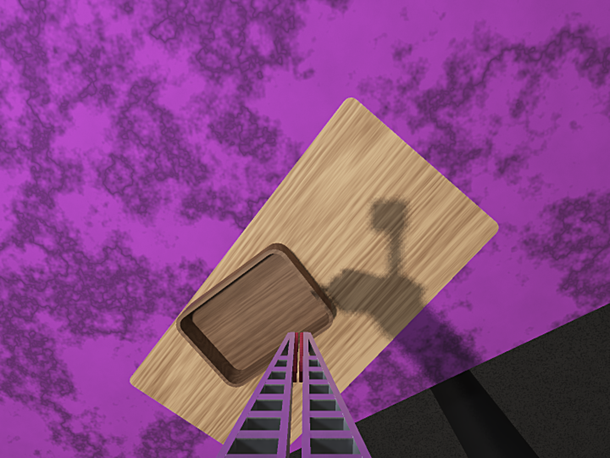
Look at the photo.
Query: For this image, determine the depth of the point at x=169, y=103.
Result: roughly 30.6cm
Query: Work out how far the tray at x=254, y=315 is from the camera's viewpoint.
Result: roughly 35.0cm
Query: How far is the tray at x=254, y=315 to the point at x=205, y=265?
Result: roughly 8.5cm
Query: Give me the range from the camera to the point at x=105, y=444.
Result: roughly 39.8cm
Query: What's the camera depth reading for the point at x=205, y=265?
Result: roughly 34.2cm
